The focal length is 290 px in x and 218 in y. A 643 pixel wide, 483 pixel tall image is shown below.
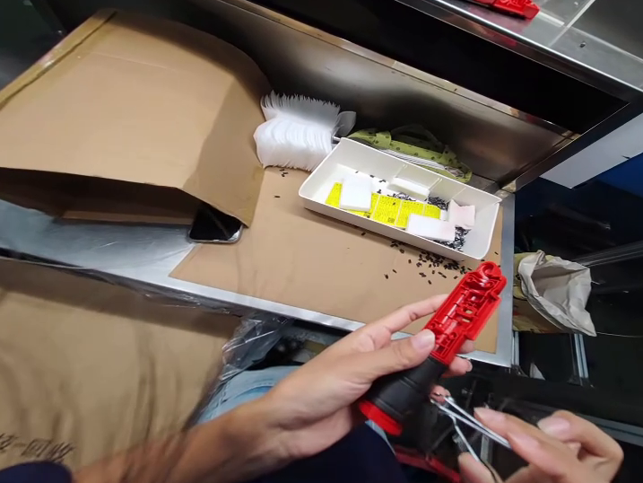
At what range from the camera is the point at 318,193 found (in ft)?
1.954

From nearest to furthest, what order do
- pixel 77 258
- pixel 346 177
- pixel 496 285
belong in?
pixel 496 285 → pixel 77 258 → pixel 346 177

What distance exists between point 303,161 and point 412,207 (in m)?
0.253

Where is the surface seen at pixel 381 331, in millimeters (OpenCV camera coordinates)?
(44, 85, 217)

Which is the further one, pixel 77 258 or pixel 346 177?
pixel 346 177

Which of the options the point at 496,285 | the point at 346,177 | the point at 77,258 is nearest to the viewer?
the point at 496,285

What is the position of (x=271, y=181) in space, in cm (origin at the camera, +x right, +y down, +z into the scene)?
(-9.3, -15.9, 60.8)

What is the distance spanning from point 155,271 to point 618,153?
3.142 ft

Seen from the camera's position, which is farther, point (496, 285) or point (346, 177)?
point (346, 177)

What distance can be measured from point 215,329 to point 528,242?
1474 mm

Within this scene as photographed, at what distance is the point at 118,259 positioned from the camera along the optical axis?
1.733 ft

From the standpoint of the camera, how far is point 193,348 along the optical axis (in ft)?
2.046

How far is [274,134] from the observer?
54.2 cm

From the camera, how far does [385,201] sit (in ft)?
1.965

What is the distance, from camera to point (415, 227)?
55.7 centimetres

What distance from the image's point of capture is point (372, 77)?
550 millimetres

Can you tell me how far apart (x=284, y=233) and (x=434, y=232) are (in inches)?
11.25

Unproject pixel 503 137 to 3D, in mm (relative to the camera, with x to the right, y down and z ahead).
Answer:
(420, -320, 575)

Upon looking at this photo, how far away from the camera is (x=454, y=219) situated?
0.568 metres

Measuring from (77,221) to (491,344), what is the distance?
728 mm

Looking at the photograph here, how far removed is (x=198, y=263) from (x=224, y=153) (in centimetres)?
22.9

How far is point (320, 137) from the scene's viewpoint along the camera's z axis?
21.98 inches

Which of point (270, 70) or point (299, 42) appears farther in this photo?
point (270, 70)
